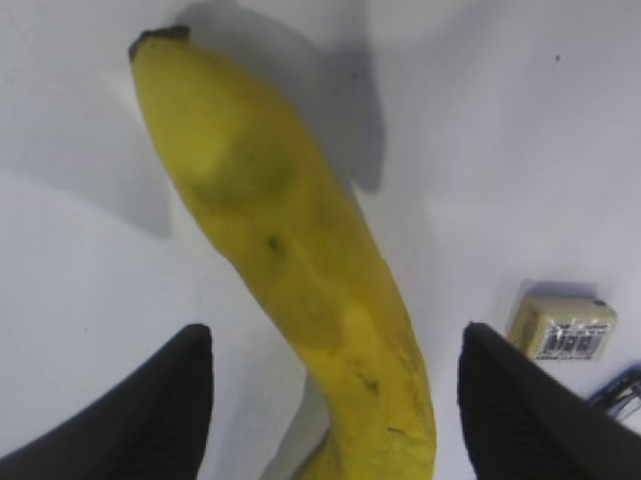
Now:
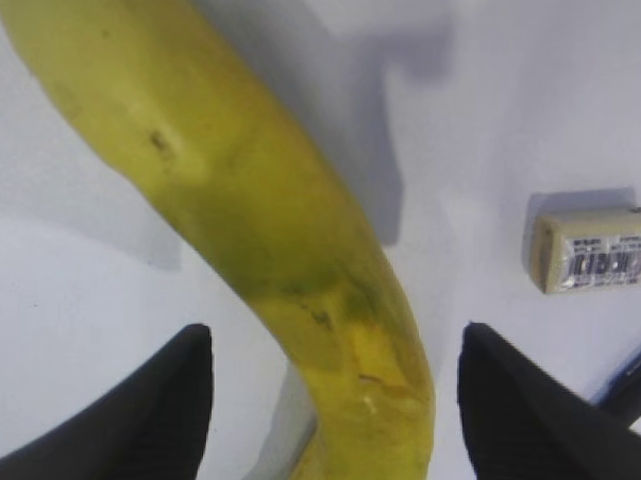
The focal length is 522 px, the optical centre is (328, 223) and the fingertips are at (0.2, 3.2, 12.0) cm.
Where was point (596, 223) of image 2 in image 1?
[568, 310]
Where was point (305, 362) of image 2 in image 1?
[348, 416]
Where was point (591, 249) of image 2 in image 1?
[563, 332]
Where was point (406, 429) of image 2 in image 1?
[416, 470]
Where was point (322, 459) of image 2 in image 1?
out of view
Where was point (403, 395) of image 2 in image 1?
[419, 444]
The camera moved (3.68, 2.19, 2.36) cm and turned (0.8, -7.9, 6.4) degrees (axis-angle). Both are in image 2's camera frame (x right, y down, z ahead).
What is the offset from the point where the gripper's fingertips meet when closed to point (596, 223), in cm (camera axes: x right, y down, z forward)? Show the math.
In image 1: (568, 310)
Lens distortion: small
With the camera's turn undone = (568, 310) rotated by (-0.8, 7.9, -6.4) degrees = (672, 291)
Parallax in x = 672 − 596 = 76 px
Pixels from centre = 672 − 328 = 344 px
Depth = (focal length × move right − pixels from centre × move ahead) / parallax = (522 × 3.68 − 344 × 2.36) / 76 = (1920.96 − 811.84) / 76 = 1109.12 / 76 = 14.6 cm
Right of the camera = (x − centre x) × depth / focal length = (596 − 328) × 14.6 / 522 = 7.5 cm
Down from the camera = (y − centre y) × depth / focal length = (223 − 223) × 14.6 / 522 = 0.0 cm
Offset = (right, down, depth) − fingertips = (7.5, 0.0, 14.6) − (0.2, 3.2, 12.0) = (7.3, -3.2, 2.6) cm
Between the fingers? no
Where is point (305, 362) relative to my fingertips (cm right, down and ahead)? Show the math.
In image 1: (348, 416)
Lens distortion: small
With the camera's turn undone = (348, 416) rotated by (-0.8, 7.9, -6.4) degrees = (444, 420)
Parallax in x = 444 − 305 = 139 px
Pixels from centre = 444 − 328 = 116 px
Depth = (focal length × move right − pixels from centre × move ahead) / parallax = (522 × 3.68 − 116 × 2.36) / 139 = (1920.96 − 273.76) / 139 = 1647.2 / 139 = 11.9 cm
Right of the camera = (x − centre x) × depth / focal length = (305 − 328) × 11.9 / 522 = -0.5 cm
Down from the camera = (y − centre y) × depth / focal length = (362 − 223) × 11.9 / 522 = 3.2 cm
Offset = (right, down, depth) − fingertips = (-0.5, 3.2, 11.9) − (0.2, 3.2, 12.0) = (-0.7, 0.0, -0.1) cm
Between the fingers? yes
